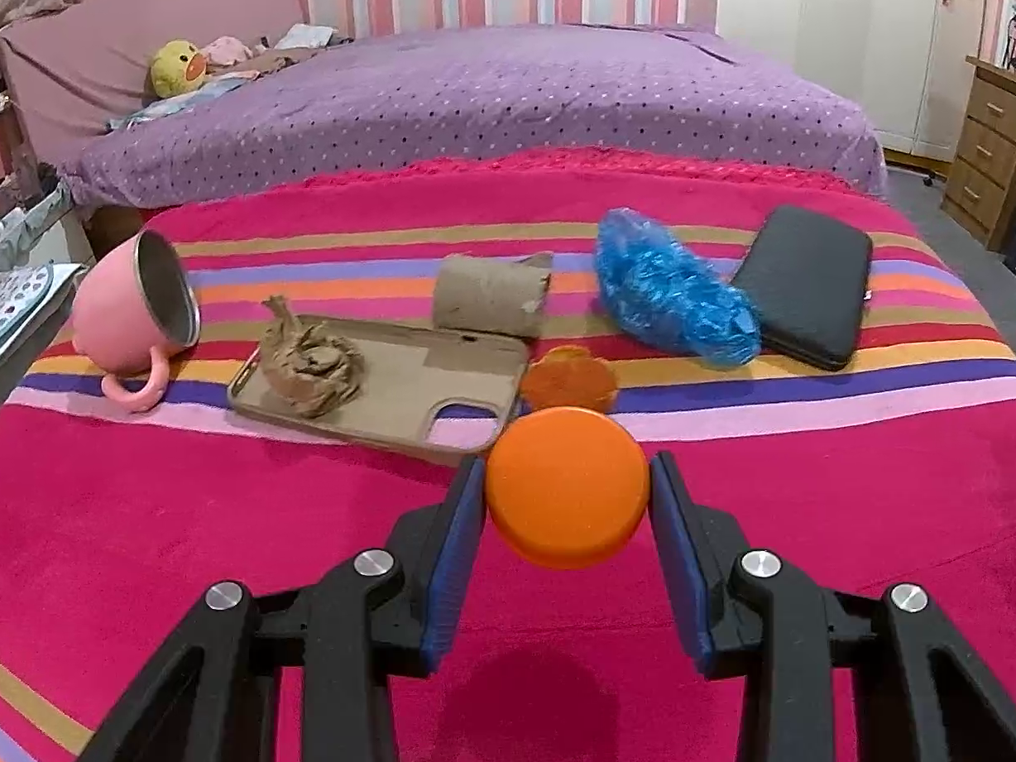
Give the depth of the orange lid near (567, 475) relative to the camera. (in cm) Roughly 11.5 cm.
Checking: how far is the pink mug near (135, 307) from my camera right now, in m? Depth: 0.202 m.
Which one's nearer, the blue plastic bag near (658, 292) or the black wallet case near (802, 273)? Looks like the blue plastic bag.
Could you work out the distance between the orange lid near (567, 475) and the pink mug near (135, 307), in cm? The distance is about 25.1 cm.
